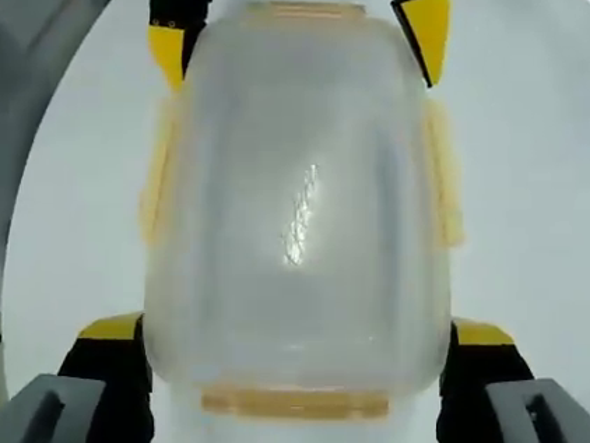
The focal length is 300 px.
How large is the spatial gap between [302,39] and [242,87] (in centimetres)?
4.1

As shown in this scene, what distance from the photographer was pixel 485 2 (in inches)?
9.12

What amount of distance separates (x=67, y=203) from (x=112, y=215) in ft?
0.157

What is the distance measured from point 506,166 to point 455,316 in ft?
0.390

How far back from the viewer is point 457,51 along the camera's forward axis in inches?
8.13

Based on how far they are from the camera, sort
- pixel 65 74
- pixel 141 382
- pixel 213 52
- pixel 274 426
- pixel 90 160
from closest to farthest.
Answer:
pixel 141 382 < pixel 213 52 < pixel 274 426 < pixel 90 160 < pixel 65 74

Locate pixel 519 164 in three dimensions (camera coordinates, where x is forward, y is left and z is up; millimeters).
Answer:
(182, -178, 40)

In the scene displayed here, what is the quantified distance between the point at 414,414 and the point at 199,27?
247mm

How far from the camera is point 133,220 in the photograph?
172 mm

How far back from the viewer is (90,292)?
0.528 feet

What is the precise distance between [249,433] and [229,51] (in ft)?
0.707

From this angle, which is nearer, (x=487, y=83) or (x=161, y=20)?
(x=161, y=20)

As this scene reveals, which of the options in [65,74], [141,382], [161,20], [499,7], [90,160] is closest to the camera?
[141,382]

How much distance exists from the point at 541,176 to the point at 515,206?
4.8 cm

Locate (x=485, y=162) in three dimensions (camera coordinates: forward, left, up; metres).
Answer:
(0.182, -0.140, 0.039)

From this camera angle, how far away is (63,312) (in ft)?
0.514

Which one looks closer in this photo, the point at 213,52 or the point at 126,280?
the point at 213,52

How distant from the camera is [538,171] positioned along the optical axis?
18.1cm

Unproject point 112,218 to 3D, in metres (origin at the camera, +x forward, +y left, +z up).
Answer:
(0.172, 0.122, -0.001)

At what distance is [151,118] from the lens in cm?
18.9

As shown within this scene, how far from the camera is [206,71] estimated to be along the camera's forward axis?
4.94 inches

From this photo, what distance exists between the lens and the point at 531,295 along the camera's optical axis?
6.29 inches
